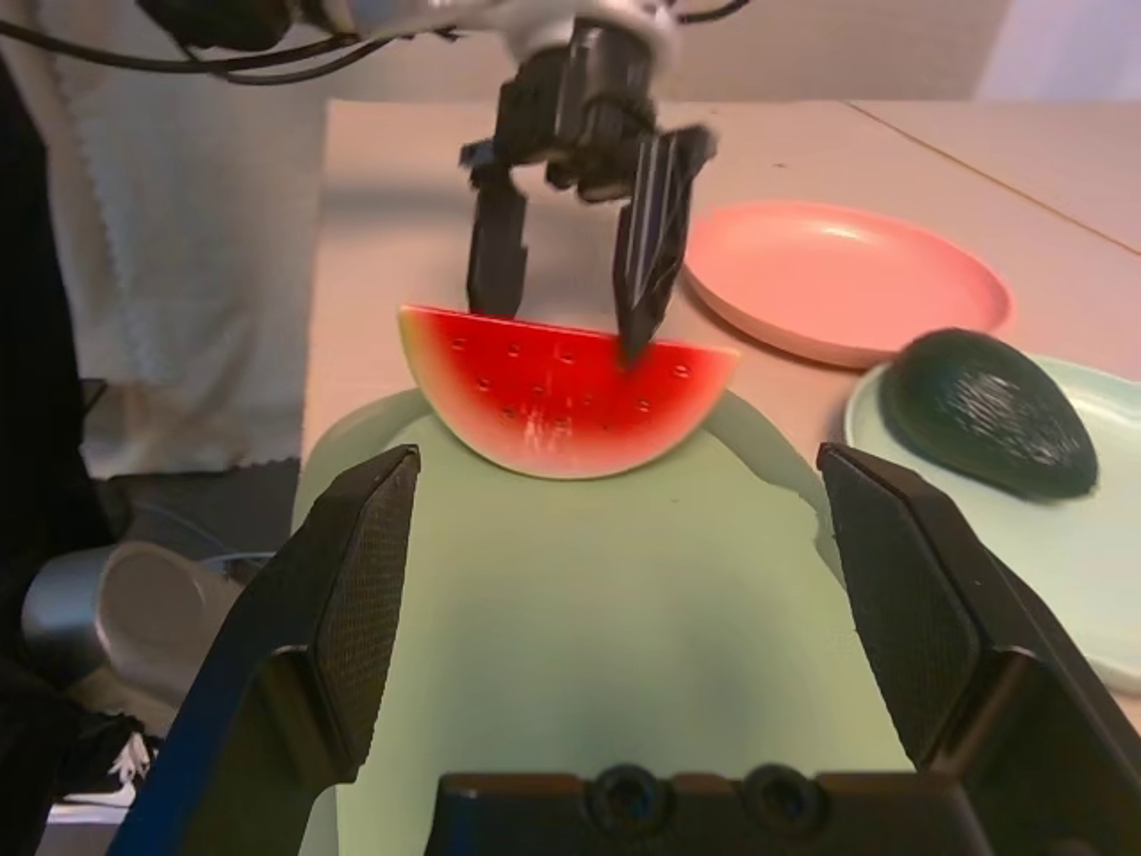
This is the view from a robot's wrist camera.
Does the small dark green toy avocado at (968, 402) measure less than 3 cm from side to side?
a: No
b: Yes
a

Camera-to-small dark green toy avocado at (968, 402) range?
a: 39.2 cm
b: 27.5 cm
b

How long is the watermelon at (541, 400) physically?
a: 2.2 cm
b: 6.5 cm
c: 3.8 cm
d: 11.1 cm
d

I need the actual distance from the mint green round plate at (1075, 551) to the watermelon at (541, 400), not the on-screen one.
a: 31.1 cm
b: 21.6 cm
b

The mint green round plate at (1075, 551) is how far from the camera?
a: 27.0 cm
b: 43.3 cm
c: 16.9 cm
a

